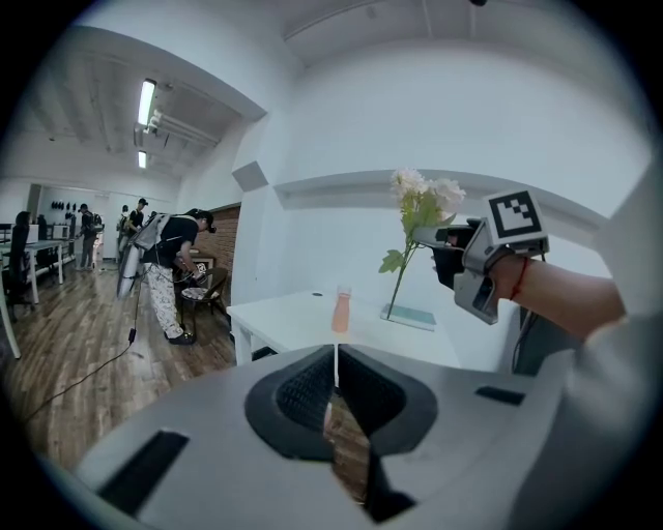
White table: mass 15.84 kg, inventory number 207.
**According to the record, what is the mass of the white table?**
The white table has a mass of 15.84 kg.

**how far away is the vase located at 341,313 from the spot at pixel 205,251**
273.7 cm

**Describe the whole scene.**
In a large room with white walls, a hand-held gripper on the right holds a stem of pale flowers above a white table. A pinkish container and a flat, light teal item rest on the table. On the left, a person wearing a backpack bends over near a chair, with other people further back.

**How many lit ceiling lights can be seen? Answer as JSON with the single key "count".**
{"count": 2}

**What's the front-to-back distance from the vase located at 341,313 to the spot at pixel 292,212, relative to the camera?**
69.0 cm

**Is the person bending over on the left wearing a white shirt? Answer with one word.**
No

